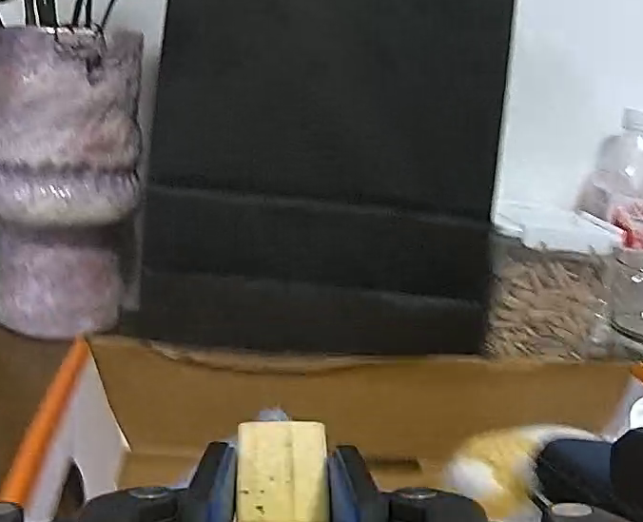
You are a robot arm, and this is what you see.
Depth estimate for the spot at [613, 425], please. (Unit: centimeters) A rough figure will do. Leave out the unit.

41

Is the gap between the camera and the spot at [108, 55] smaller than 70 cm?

Yes.

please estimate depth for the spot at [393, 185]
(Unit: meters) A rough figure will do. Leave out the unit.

0.52

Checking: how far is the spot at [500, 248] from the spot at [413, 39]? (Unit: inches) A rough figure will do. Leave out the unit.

7

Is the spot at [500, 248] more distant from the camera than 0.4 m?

Yes.

